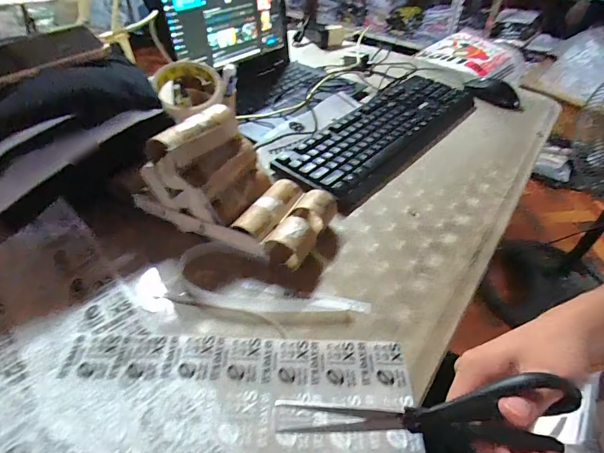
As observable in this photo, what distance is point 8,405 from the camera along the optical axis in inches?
10.53

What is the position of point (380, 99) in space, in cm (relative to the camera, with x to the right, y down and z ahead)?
(14.8, -23.9, 66.2)

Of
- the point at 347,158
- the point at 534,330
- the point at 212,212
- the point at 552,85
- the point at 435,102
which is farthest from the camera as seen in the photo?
the point at 552,85

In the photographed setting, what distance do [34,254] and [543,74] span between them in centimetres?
288.2

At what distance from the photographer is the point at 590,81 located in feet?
6.85

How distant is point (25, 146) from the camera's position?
356 mm

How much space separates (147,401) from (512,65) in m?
1.44

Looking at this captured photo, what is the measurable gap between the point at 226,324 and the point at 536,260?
1376mm

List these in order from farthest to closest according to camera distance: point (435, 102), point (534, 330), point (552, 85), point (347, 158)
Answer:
point (552, 85)
point (435, 102)
point (347, 158)
point (534, 330)

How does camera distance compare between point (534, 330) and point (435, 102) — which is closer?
point (534, 330)

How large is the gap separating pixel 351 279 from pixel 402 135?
0.31m

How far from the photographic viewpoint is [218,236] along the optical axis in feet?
1.27

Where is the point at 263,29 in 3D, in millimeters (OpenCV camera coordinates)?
(-83, -424, 758)

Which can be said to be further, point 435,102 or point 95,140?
point 435,102

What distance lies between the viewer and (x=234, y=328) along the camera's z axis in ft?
1.05

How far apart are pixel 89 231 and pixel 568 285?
152.5cm

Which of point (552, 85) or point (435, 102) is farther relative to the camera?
point (552, 85)

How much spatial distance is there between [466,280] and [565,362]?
14.7 cm

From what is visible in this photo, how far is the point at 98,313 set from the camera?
326mm

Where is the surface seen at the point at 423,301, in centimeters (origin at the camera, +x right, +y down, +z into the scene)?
(12.2, 7.5, 35.5)

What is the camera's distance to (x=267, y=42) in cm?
78.1

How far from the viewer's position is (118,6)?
7.306 ft

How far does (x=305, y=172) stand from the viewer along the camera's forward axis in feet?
1.60
